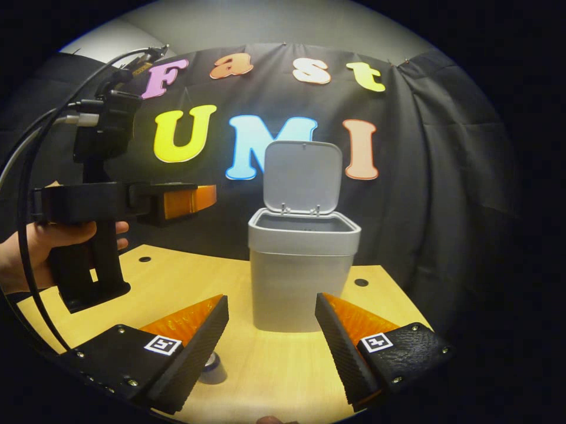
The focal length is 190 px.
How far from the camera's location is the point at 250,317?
39.0 cm

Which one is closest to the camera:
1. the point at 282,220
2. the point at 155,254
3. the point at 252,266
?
the point at 252,266

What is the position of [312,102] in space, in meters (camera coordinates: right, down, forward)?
(0.130, -0.520, 0.658)

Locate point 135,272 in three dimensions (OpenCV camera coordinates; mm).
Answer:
(-498, 233, 460)

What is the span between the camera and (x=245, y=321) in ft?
1.220

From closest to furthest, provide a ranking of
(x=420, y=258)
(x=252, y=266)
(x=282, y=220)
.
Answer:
1. (x=252, y=266)
2. (x=282, y=220)
3. (x=420, y=258)

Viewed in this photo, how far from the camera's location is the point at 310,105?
0.660 m

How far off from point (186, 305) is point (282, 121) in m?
0.781

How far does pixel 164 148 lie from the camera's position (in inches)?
25.15

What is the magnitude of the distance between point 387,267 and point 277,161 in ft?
2.462

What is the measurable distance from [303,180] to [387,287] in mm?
522

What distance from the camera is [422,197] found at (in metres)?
0.716

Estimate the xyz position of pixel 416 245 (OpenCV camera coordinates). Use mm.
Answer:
(667, 184, 749)

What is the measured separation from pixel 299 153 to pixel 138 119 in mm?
837

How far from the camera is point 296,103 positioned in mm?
656

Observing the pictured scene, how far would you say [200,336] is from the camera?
2.91 inches

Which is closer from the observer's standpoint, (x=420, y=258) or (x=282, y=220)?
(x=282, y=220)

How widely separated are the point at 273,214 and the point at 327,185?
162 mm

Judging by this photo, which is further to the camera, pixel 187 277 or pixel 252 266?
pixel 187 277

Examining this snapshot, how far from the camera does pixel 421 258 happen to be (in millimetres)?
717

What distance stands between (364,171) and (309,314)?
0.632 m

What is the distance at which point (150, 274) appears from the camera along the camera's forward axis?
47.9 centimetres
